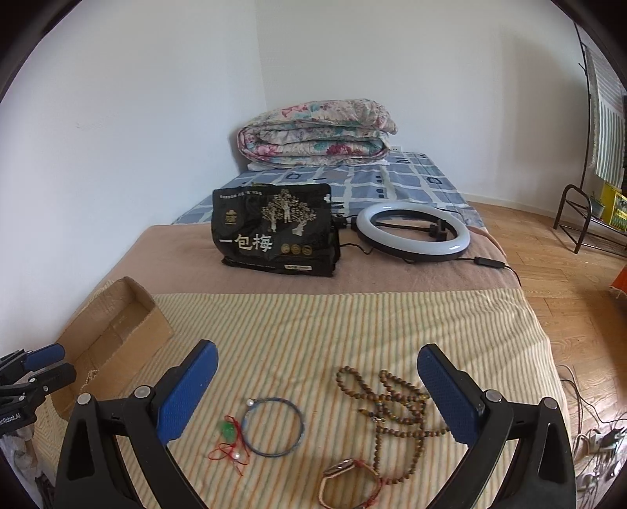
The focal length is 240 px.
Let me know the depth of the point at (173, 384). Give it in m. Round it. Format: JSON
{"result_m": 0.07}
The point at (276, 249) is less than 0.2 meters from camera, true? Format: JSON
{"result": false}
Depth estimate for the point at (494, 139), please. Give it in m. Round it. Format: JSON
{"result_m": 1.08}
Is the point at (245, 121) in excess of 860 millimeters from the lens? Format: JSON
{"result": true}
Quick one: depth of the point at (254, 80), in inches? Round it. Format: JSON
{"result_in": 43}
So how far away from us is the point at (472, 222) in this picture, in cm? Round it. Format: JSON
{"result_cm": 54}
